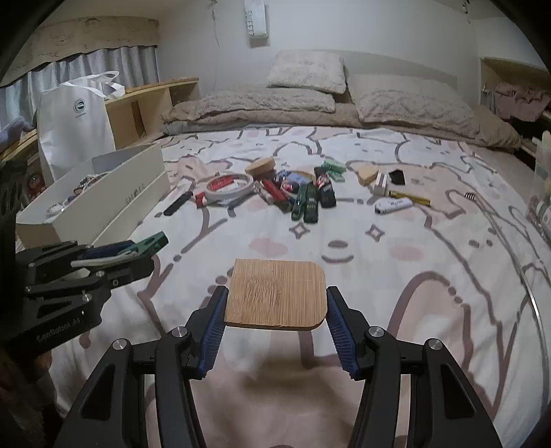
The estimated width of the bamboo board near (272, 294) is 5 cm.
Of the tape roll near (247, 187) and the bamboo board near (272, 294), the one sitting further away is the tape roll.
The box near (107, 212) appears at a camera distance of 26 cm.
